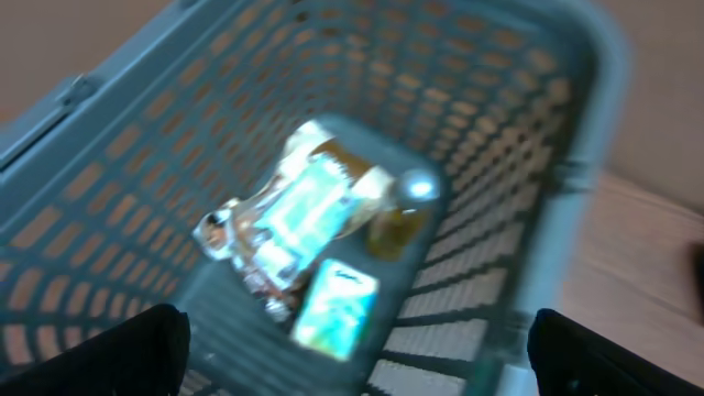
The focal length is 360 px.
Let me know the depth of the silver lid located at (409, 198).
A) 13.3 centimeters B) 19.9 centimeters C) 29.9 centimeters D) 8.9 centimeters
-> C
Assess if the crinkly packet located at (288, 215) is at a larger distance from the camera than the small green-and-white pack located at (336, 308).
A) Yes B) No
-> A
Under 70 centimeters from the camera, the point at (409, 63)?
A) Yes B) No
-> A
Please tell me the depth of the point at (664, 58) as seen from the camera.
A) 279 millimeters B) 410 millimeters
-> B
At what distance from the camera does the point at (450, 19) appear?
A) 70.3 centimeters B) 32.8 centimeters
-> B
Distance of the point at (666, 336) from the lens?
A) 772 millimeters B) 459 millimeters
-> B
